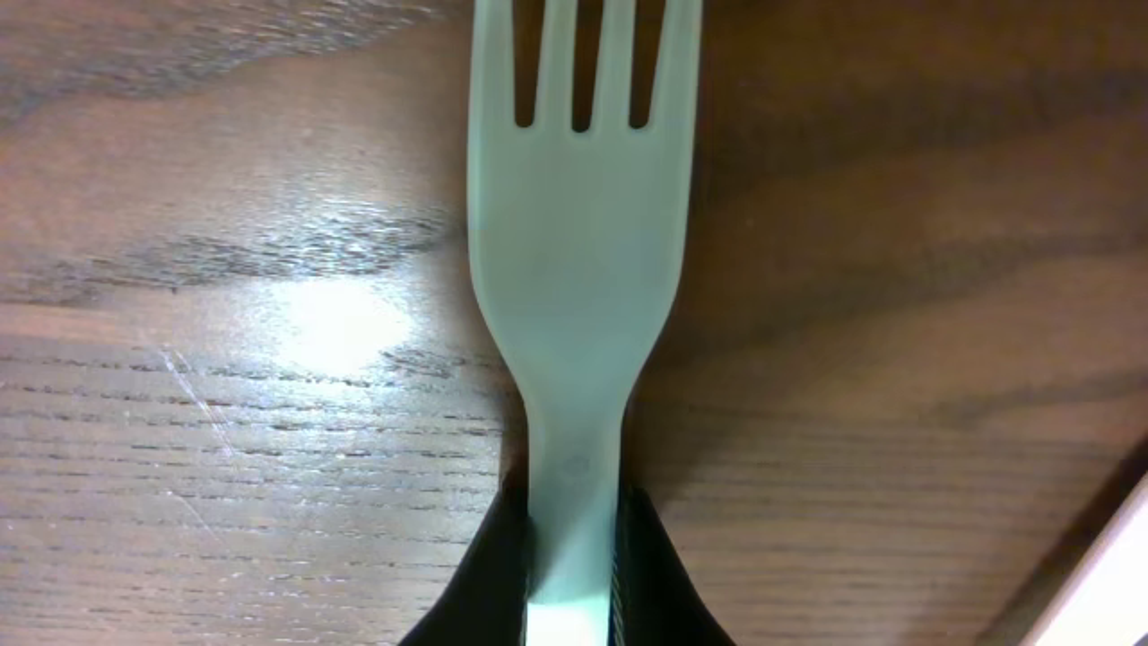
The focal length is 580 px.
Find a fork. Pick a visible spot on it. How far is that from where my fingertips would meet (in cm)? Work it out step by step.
Where the fingertips would meet: pixel (567, 534), depth ≈ 9.5 cm
Fork: pixel (576, 194), depth ≈ 7.0 cm
Ahead = object depth − fingertip depth = 7.0 − 9.5 = -2.5 cm
Right of the fingertips ≈ 0.1 cm
Down from the fingertips ≈ -5.0 cm
Total distance = √(ahead² + right² + down²) = √((-2.5)² + 0.1² + (-5.0)²) = 5.6 cm
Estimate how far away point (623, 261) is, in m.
0.073
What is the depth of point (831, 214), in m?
0.073
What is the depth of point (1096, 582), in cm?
9.7
